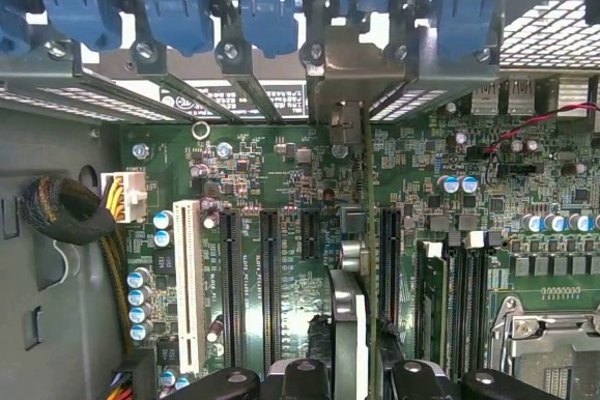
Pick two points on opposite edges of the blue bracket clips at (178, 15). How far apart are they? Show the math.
True span ≈ 1.2 cm
Edge pixels: (148, 22), (207, 10)
Apparent span = sqrt((207 - 148)^2 + (22 - 10)^2) = 60 px
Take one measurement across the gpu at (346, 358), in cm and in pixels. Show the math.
True span ≈ 1.1 cm
Edge pixels: (334, 359), (368, 357)
Apparent span = sqrt((368 - 334)^2 + (359 - 357)^2) = 34 px
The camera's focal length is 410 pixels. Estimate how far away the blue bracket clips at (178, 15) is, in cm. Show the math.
Depth = focal length * true span / apparent span = 410 * 1.2 / 60 = 8.2 cm
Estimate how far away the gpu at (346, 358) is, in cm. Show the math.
Depth = focal length * true span / apparent span = 410 * 1.1 / 34 = 13.3 cm
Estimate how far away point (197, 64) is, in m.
0.103
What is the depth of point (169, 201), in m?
0.209
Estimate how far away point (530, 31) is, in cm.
12.8
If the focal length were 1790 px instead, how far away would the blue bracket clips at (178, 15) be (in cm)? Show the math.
Depth = focal length * true span / apparent span = 1790 * 1.2 / 60 = 35.8 cm
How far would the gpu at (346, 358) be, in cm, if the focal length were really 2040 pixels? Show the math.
Depth = focal length * true span / apparent span = 2040 * 1.1 / 34 = 66.0 cm
